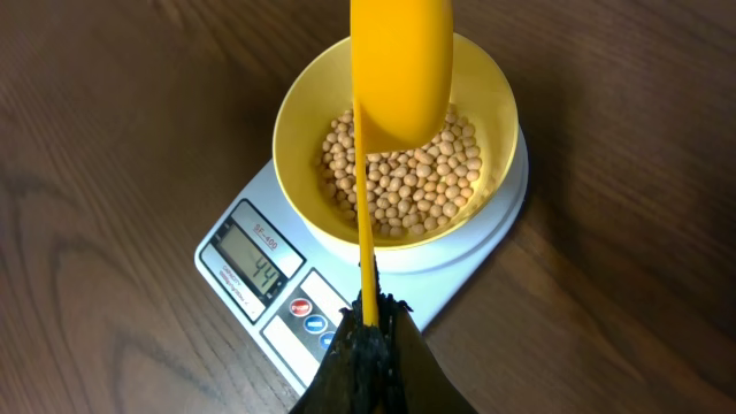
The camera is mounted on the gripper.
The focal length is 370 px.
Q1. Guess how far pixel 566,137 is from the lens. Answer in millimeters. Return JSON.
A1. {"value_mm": 240}

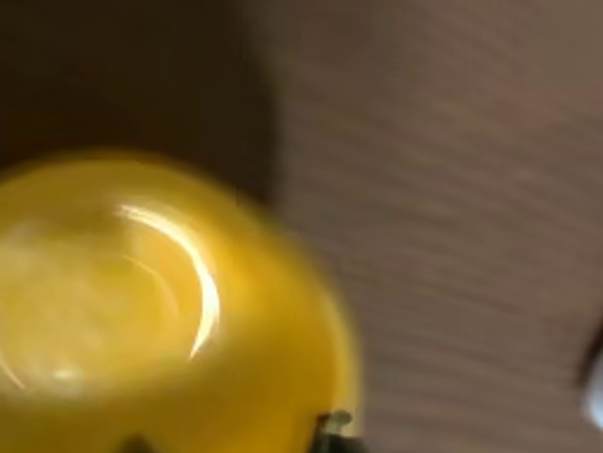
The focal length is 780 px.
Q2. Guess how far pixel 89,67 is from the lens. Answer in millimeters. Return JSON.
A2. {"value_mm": 108}

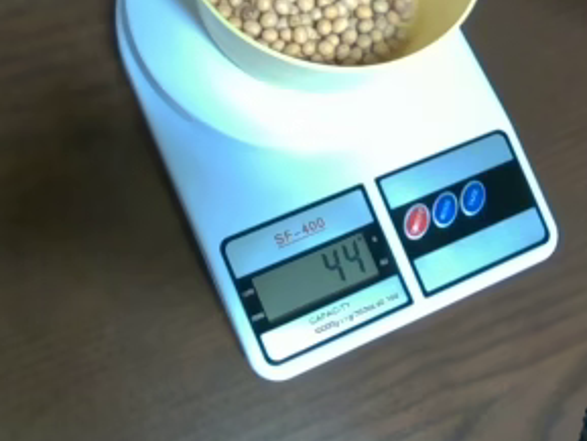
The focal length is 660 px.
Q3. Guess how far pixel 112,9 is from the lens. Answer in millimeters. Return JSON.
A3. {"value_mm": 311}

